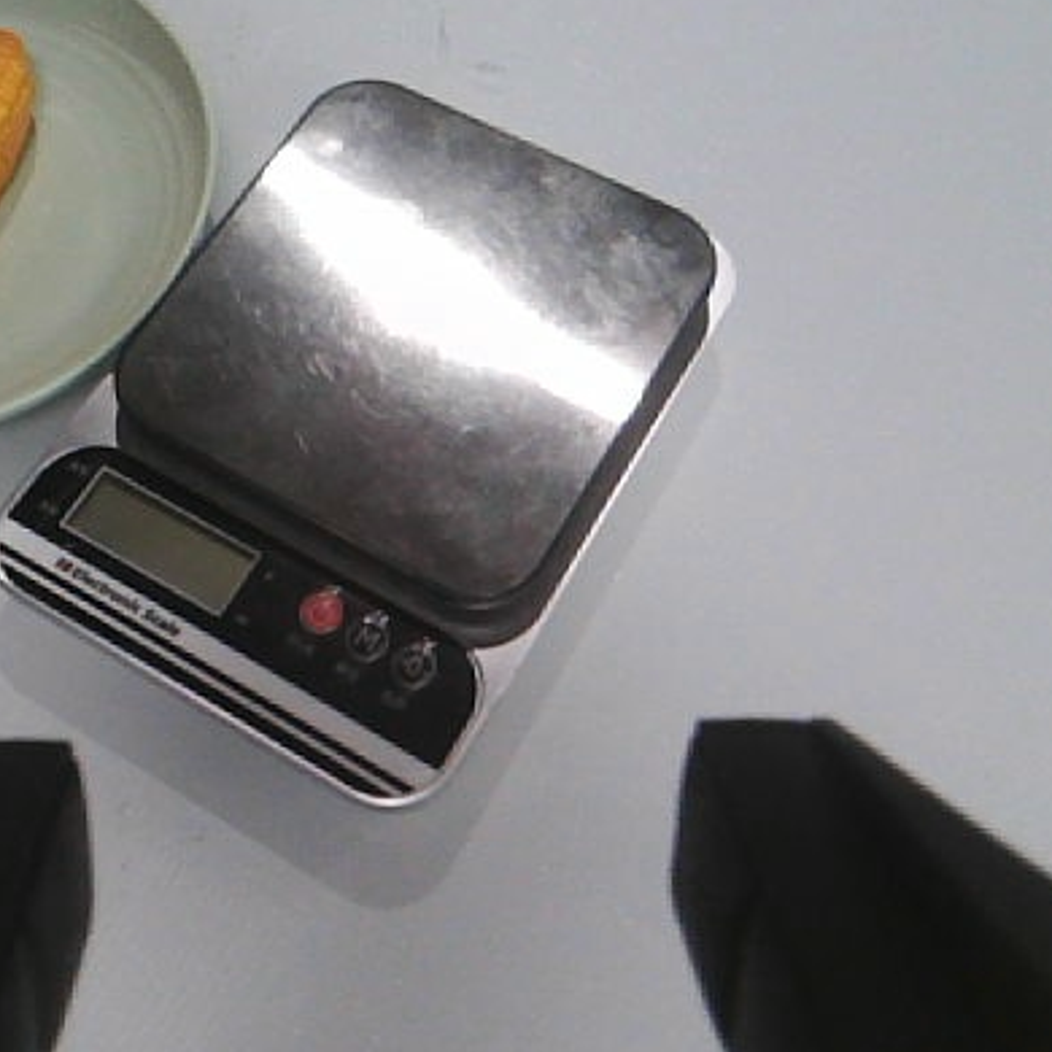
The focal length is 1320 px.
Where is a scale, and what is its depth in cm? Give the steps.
Location: (338, 476)
Edge pixels: (194, 699), (528, 144)
Size in pixels = sqrt((528 - 194)^2 + (699 - 144)^2) = 648 px
Physical size: about 19.3 cm
Depth = focal length * physical size / size in pixels = 1320 * 19.3 / 648 = 39.3 cm
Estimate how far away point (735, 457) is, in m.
0.401
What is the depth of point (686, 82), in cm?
46.7
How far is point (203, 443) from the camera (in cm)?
36.5
